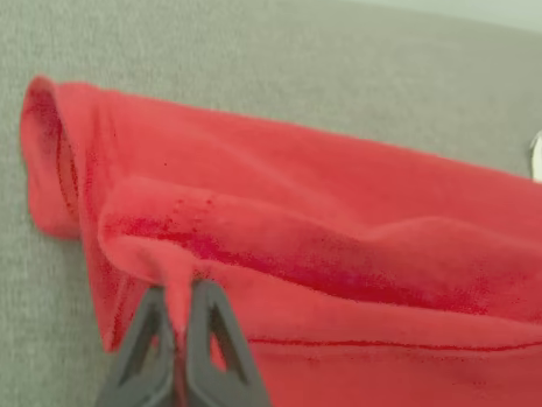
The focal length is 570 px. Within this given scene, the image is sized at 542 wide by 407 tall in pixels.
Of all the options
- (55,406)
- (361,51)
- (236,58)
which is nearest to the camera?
(55,406)

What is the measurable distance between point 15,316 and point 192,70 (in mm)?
137

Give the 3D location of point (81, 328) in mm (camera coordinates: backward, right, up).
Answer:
(-140, -50, -33)

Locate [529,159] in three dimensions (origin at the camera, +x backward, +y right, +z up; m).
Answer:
(-0.287, 0.119, 0.019)

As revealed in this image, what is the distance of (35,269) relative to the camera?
0.146 m

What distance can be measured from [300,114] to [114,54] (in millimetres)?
79

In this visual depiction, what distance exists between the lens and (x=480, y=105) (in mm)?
310

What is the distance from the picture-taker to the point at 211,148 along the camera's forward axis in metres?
0.170

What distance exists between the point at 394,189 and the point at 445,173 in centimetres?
2.7

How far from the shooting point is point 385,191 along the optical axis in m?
0.200

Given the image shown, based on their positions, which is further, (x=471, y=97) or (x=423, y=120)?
(x=471, y=97)

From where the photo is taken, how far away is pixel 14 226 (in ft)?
0.502

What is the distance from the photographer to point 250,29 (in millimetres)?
284

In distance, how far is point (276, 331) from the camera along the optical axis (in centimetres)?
14.1

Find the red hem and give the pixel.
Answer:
(149,250)

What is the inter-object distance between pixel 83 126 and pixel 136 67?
0.256 ft

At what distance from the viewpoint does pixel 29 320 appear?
13.6cm

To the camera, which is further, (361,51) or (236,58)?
(361,51)
